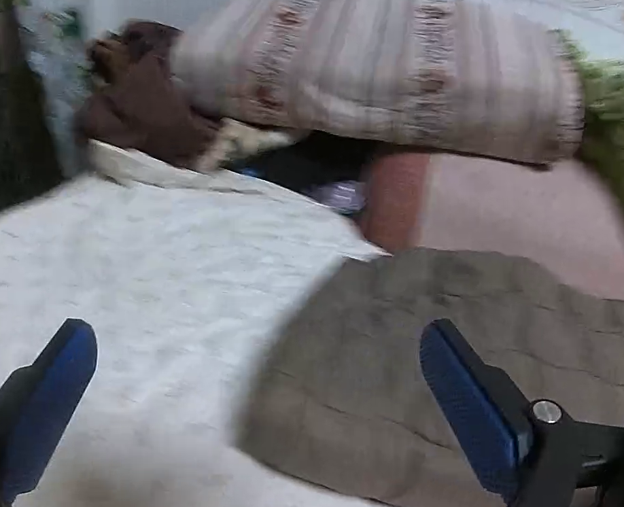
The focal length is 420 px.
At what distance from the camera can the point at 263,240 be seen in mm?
643

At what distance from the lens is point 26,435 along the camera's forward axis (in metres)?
0.066

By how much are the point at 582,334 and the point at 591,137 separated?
52.5 cm

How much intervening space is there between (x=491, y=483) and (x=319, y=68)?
0.686m

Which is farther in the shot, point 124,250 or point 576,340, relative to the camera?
point 124,250

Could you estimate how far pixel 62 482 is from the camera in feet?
0.862

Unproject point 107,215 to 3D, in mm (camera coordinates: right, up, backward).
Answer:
(-331, 57, -620)

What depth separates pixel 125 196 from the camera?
2.183 ft

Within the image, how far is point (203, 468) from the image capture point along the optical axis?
1.049 ft

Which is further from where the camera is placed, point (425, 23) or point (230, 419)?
point (425, 23)

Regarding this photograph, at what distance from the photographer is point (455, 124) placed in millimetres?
637

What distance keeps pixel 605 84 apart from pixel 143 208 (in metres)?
0.871

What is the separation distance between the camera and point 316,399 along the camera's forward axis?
0.312 meters

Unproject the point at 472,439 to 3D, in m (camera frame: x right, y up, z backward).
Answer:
(0.039, -0.044, -0.087)

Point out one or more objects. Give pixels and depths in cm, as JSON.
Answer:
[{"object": "striped rolled quilt", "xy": [385, 71], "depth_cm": 64.1}, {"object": "jacket", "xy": [353, 385], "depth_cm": 32.8}, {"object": "bed cover", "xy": [127, 295], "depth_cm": 49.0}]

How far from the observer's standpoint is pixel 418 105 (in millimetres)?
638

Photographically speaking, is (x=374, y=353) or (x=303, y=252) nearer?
(x=374, y=353)

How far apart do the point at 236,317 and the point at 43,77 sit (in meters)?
0.784
